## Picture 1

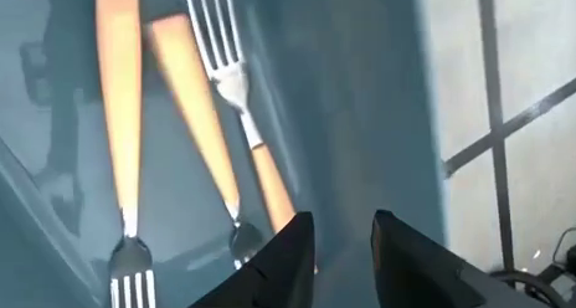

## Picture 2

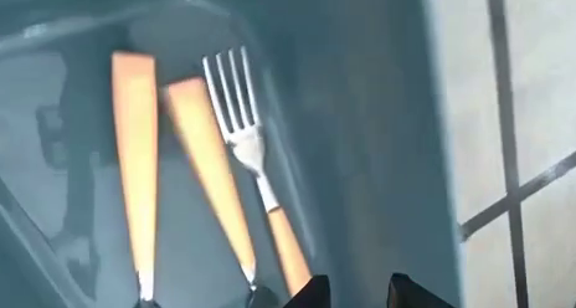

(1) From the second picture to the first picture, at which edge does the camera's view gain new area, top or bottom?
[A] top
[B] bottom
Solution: B
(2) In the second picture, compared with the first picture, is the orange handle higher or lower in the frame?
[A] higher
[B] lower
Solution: B
